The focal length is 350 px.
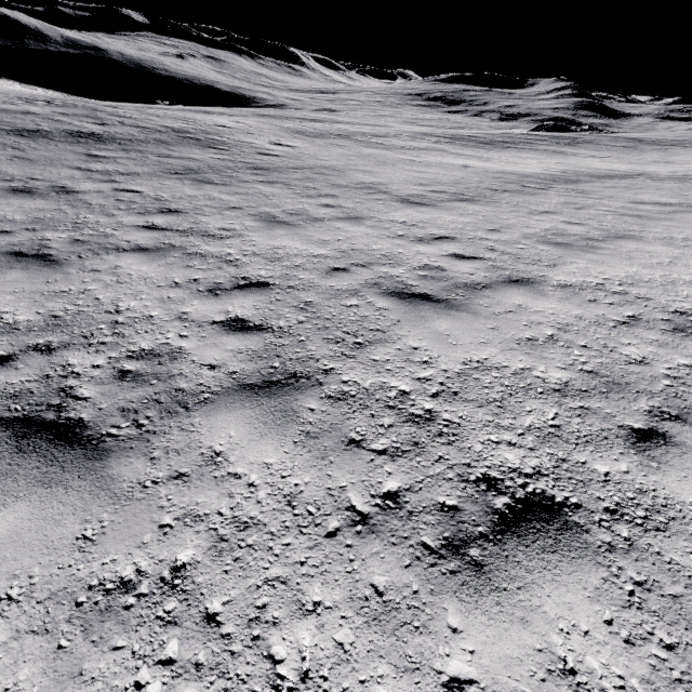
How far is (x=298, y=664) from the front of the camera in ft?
5.28

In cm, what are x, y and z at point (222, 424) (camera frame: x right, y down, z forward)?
(-102, 64, 284)

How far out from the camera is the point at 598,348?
3.76 m

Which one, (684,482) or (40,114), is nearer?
(684,482)

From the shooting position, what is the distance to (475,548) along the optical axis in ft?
6.68

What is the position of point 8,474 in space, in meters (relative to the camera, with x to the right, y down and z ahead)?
(-2.36, 0.89, 2.42)

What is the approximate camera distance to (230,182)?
10.1 meters

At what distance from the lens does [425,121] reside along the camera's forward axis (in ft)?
259

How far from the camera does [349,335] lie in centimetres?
397

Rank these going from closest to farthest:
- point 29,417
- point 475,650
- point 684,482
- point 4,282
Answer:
point 475,650 → point 684,482 → point 29,417 → point 4,282

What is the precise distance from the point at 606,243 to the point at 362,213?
16.9 feet

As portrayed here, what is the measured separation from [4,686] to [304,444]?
1.81 m

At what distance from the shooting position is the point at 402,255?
6.07 metres

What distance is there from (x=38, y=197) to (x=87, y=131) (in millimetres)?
9981

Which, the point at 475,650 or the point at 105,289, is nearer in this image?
the point at 475,650

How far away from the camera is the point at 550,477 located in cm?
242

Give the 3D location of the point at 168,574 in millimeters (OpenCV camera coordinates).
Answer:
(-984, 1266, 1915)

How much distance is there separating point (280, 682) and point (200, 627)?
47 centimetres

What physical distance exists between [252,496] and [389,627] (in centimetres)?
110

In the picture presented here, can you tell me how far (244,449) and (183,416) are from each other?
68cm

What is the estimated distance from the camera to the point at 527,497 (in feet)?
7.53

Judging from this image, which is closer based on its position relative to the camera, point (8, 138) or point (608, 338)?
point (608, 338)

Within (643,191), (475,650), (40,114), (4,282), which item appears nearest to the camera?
(475,650)
